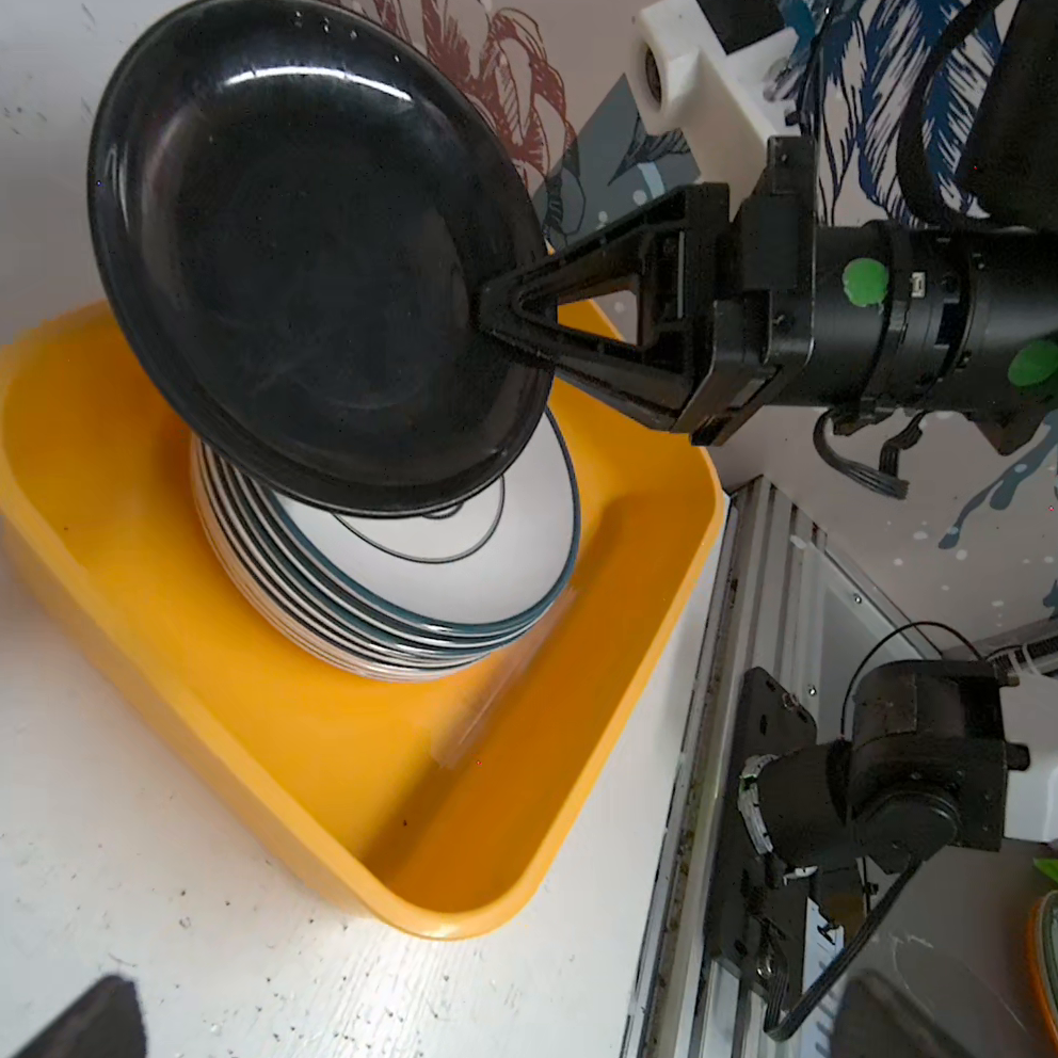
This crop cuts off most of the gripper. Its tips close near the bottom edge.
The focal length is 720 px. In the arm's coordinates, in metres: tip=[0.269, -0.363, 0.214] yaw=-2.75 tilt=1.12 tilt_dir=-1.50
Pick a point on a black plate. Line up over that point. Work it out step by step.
Black plate: at (309, 247)
Where the gripper would land: (141, 1052)
Gap right in the image ≈ -0.026 m, after correcting for the viewing angle (in raw pixels, the point is right of the landing spot)
Gap up in the image ≈ 0.202 m
Image right, in the arm's axes = (cos(yaw), sin(yaw)) = (cos(-2.75), sin(-2.75)) = (-0.924, -0.382)
Image up, in the arm's axes = (-sin(yaw), cos(yaw)) = (0.382, -0.924)
Move = gap right · image right + gap up · image up = -0.026 · (-0.924, -0.382) + 0.202 · (0.382, -0.924) = (0.101, -0.177) m
Goal = tip + move = (0.269, -0.363) + (0.101, -0.177) = (0.370, -0.540) m
Distance to move = √(0.101² + (-0.177)²) = 0.204 m
Lined up before moving (within 0.02 m)? 0.204 ≥ 0.02, so no
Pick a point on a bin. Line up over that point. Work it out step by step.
Bin: at (309, 767)
Where the gripper would land: (141, 1052)
Gap right in the image ≈ 0.045 m
Gap up in the image ≈ 0.097 m
Image right, in the arm's axes = (cos(yaw), sin(yaw)) = (cos(-2.75), sin(-2.75)) = (-0.924, -0.382)
Image up, in the arm's axes = (-sin(yaw), cos(yaw)) = (0.382, -0.924)
Move = gap right · image right + gap up · image up = 0.045 · (-0.924, -0.382) + 0.097 · (0.382, -0.924) = (-0.005, -0.107) m
Goal = tip + move = (0.269, -0.363) + (-0.005, -0.107) = (0.264, -0.470) m
Distance to move = √((-0.005)² + (-0.107)²) = 0.107 m
Lined up before moving (within 0.02 m)? 0.107 ≥ 0.02, so no
